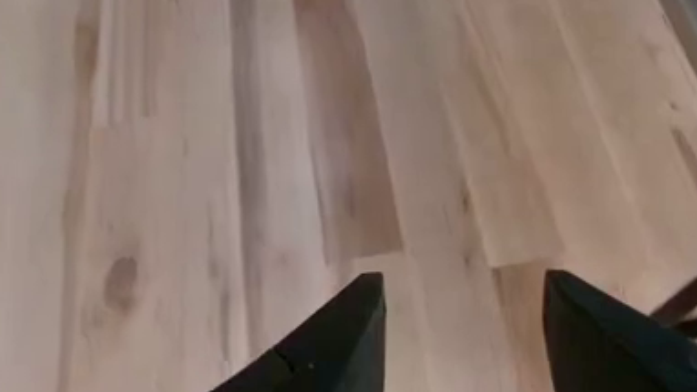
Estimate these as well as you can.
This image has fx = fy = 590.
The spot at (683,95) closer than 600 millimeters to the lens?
yes
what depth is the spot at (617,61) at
380 millimeters
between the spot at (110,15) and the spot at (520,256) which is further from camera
the spot at (110,15)
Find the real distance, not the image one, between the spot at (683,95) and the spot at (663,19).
69 millimeters
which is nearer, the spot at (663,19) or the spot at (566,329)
the spot at (566,329)
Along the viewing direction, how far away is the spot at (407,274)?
321 millimeters
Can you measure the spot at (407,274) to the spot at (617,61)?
208 millimeters
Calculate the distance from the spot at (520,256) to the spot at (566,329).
241 millimeters
